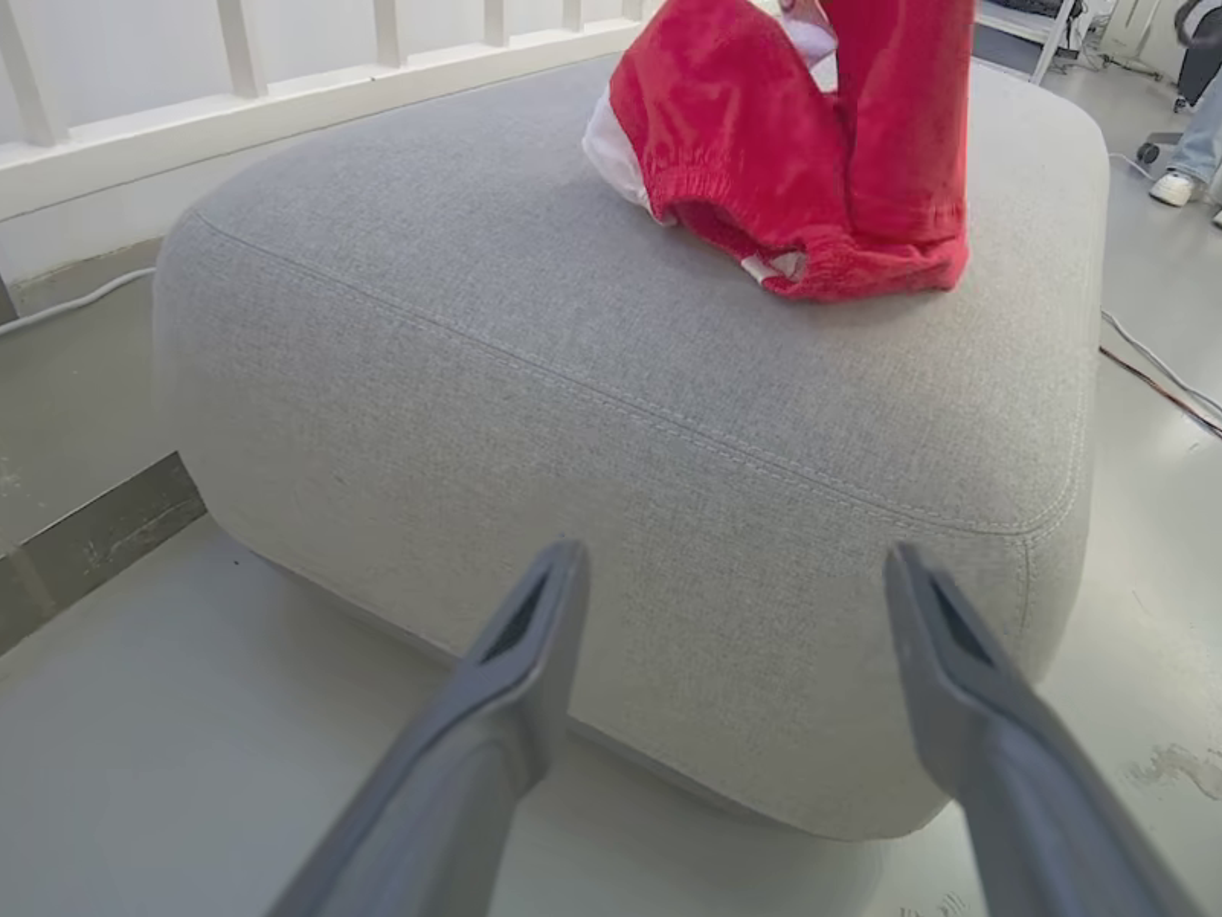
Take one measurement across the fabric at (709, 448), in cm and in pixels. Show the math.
True span ≈ 51.9 cm
Opposite edges: (173, 431), (1087, 460)
Span in pixels = √((1087 - 173)² + (460 - 431)²) = 914 px
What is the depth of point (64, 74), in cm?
68.8
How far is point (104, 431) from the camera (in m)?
0.587
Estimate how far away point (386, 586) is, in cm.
44.0
